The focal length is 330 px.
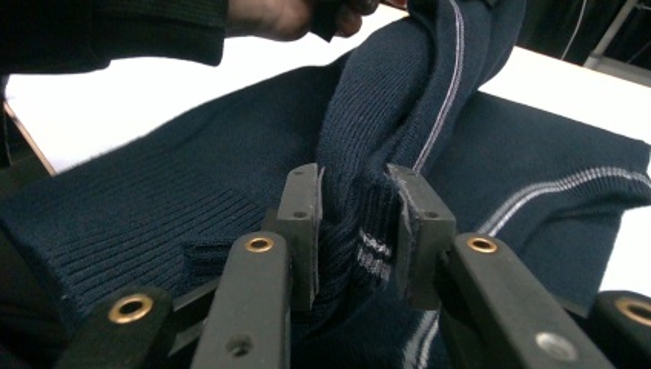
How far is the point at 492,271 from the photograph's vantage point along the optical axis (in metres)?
0.064

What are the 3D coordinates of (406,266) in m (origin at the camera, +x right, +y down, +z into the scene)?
(0.021, 0.021, 0.085)

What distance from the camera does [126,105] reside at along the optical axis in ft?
0.911

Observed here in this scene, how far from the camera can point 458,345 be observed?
6.7cm

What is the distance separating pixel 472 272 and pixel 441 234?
0.016m

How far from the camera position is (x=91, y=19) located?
0.121 m

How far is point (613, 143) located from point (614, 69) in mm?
1516

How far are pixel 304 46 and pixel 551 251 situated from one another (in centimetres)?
32.5

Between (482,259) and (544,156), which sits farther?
(544,156)

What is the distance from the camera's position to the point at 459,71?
0.173m

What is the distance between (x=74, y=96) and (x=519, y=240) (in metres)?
0.350

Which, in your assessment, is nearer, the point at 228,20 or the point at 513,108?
the point at 228,20

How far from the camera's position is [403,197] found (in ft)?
0.300

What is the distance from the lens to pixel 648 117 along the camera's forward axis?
1.085 feet

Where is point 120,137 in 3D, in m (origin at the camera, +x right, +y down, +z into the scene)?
(-0.153, -0.035, 0.248)

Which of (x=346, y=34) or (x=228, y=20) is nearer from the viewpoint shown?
(x=228, y=20)

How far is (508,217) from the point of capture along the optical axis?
0.638 feet

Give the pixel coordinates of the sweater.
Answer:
(191, 176)
